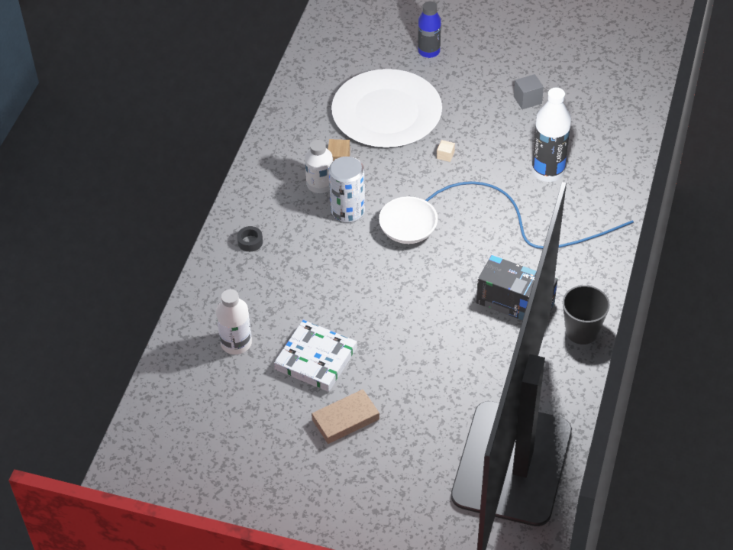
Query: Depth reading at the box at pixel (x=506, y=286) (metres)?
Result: 2.76 m.
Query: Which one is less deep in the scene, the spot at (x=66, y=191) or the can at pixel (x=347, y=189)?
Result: The can at pixel (x=347, y=189).
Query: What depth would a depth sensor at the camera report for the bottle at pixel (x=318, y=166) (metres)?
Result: 2.95 m.
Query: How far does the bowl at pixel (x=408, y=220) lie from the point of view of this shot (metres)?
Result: 2.96 m.
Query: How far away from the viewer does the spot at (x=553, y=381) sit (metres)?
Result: 2.72 m.
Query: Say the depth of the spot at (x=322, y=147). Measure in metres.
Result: 2.94 m.
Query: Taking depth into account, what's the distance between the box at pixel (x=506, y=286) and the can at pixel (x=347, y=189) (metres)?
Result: 0.36 m.
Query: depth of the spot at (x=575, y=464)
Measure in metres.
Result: 2.61 m.
